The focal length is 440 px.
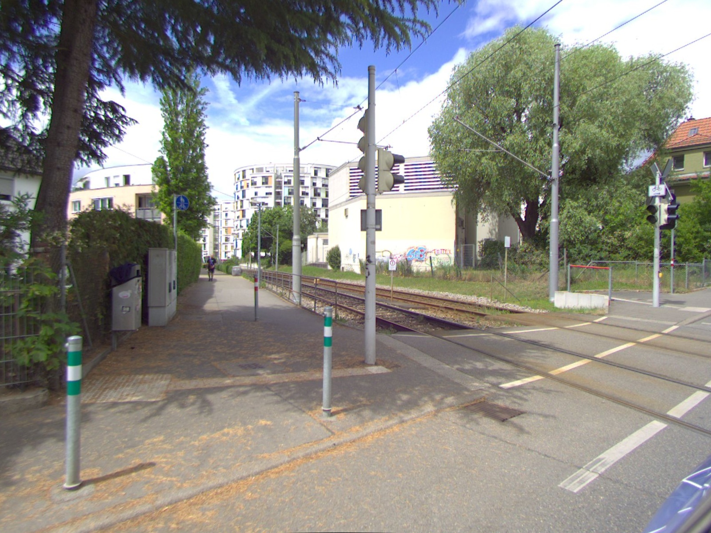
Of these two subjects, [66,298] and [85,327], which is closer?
[66,298]

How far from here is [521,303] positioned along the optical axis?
1688 centimetres

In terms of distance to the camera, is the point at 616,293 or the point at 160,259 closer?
the point at 160,259

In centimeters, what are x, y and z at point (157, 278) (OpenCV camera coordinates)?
(-363, 21, 796)

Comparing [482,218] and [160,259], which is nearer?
[160,259]

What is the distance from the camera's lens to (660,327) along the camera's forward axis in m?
9.92

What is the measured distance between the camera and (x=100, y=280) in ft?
18.0

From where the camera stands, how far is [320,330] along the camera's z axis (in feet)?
27.4

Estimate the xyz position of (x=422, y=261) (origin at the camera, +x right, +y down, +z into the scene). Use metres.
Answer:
(5.93, -0.45, 39.37)

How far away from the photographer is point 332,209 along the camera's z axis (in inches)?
2012

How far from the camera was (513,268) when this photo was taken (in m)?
22.8

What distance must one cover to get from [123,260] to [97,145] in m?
2.64

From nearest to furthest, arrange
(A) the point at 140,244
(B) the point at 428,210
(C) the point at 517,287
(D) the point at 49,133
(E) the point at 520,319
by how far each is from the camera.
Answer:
(D) the point at 49,133 → (A) the point at 140,244 → (E) the point at 520,319 → (C) the point at 517,287 → (B) the point at 428,210

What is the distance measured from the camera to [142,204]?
4540 centimetres

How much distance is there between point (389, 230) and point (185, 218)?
730 inches

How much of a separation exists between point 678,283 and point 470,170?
16.1 m

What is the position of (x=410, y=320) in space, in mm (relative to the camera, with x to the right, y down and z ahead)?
(1568, 1458, 12566)

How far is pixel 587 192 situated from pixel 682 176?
7959 mm

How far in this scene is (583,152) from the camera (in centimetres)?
2761

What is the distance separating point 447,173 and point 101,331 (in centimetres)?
2934

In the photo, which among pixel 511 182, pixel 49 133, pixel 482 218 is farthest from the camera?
pixel 482 218

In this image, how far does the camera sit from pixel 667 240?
24652 mm

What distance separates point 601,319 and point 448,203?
28.0 meters
